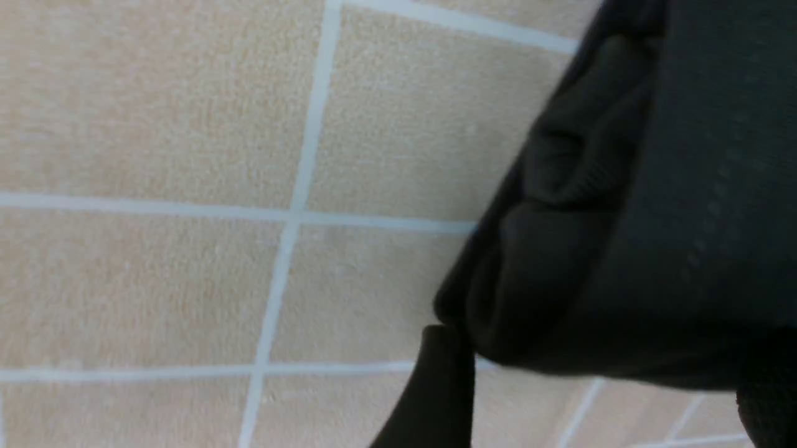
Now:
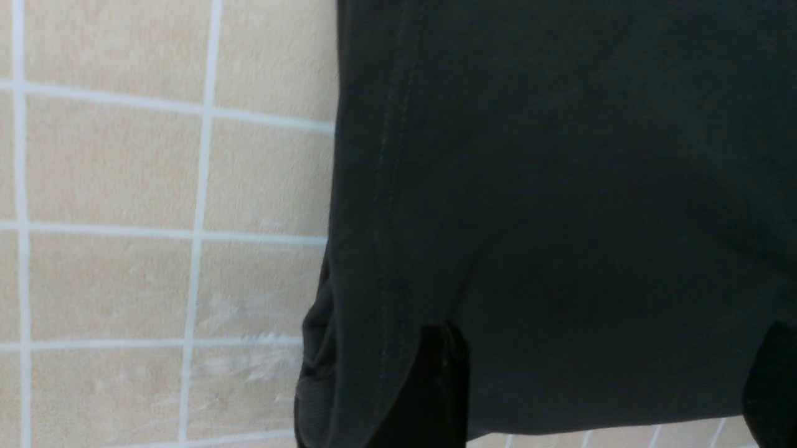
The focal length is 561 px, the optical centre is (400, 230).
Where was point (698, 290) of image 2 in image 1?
out of view
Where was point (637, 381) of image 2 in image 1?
out of view
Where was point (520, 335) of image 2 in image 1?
out of view
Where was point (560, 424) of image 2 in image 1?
out of view
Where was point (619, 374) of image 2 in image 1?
out of view
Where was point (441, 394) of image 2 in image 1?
on the gripper
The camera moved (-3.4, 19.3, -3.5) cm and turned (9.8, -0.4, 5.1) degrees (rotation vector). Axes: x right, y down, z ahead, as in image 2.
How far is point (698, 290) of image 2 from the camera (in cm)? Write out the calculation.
In image 1: out of view, so can't triangulate
Depth by eye ≈ 24.6 cm
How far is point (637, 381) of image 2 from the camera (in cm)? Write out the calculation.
In image 1: out of view, so can't triangulate
Depth by eye ≈ 25.4 cm
